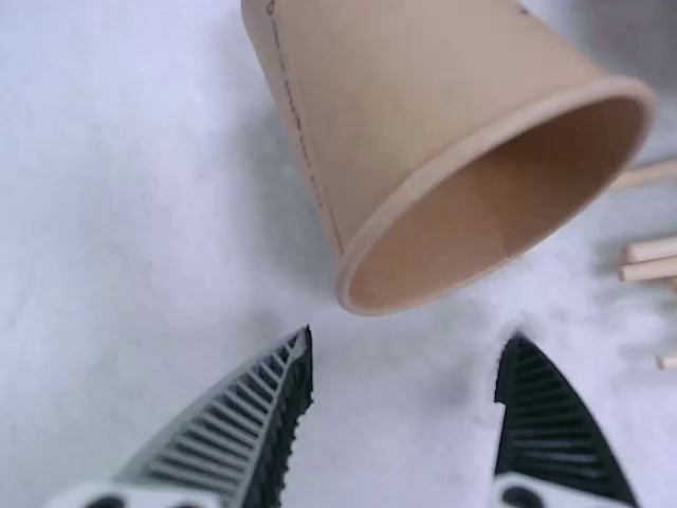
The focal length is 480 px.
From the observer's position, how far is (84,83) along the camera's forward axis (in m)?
0.17

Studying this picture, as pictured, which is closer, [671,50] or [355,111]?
[355,111]

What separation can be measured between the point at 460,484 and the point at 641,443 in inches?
2.17

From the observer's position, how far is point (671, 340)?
144 millimetres

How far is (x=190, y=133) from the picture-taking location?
0.542 feet

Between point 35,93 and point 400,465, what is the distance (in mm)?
179

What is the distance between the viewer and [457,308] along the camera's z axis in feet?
0.51

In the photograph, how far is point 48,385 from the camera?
16.7cm

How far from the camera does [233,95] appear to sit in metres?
0.16

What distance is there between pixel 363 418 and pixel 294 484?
0.102 ft

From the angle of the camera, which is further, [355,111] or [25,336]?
[25,336]

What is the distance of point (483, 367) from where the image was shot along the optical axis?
0.496 ft

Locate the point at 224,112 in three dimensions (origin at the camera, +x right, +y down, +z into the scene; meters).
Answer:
(-0.035, -0.046, 0.165)

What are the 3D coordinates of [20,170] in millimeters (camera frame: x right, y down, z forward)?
(-109, -28, 172)

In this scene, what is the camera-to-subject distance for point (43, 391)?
0.17 metres

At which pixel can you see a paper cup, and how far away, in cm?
[444,139], 7.8 cm

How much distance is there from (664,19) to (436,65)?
0.384 ft
